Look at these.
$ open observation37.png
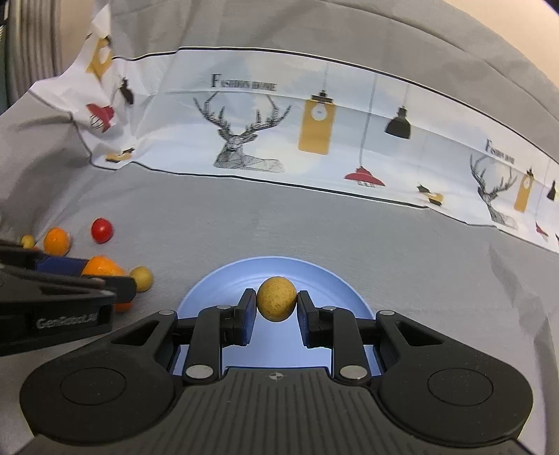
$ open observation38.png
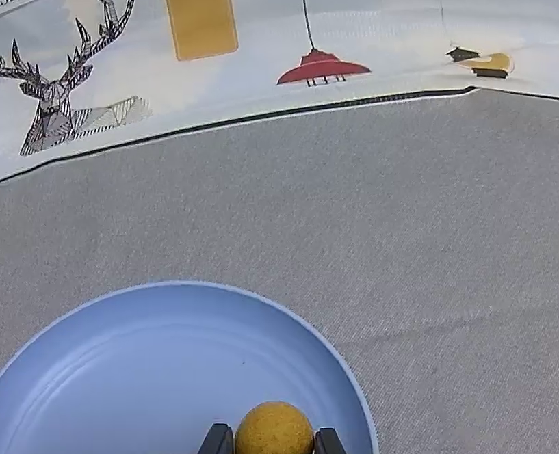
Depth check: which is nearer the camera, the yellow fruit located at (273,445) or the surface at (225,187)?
The yellow fruit located at (273,445) is nearer.

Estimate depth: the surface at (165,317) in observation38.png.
Maybe 26.4 cm.

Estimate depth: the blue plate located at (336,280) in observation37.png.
I'd estimate 27.9 cm.

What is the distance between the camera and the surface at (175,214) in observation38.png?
Approximately 33.7 cm.

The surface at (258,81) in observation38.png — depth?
I'd estimate 44.2 cm.

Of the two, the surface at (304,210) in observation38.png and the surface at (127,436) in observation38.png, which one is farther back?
The surface at (304,210) in observation38.png sits farther back.

